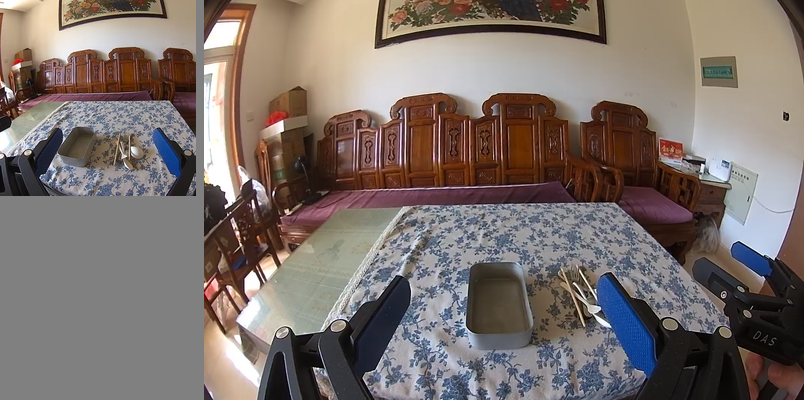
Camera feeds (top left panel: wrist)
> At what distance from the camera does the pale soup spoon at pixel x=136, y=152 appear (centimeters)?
38.8 cm or so.
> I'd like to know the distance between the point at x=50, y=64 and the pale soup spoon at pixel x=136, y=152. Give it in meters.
My estimate is 2.031 m.
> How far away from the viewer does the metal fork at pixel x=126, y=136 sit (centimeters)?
Close to 52.4 cm.
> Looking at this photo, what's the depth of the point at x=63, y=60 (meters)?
I'd say 1.843 m.
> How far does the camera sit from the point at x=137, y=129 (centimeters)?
It's roughly 56.2 cm from the lens.
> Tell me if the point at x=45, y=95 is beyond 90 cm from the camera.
Yes.
